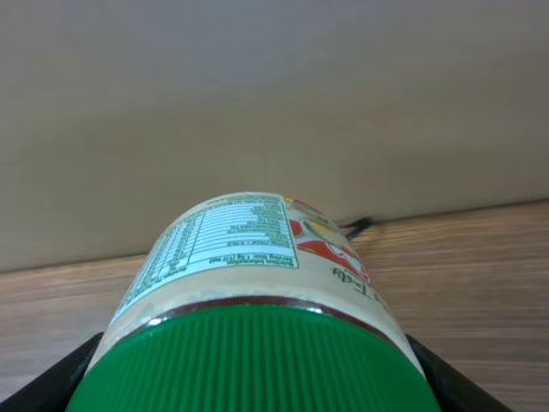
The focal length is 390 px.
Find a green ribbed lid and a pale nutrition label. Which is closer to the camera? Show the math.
Green ribbed lid: at (245, 365), depth ≈ 5.7 cm
Pale nutrition label: at (234, 235), depth ≈ 8.6 cm
Compare the depths: 5.7 < 8.6
Closer: green ribbed lid
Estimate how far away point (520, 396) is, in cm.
22.0
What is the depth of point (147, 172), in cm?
25.4
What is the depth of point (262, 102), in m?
0.20
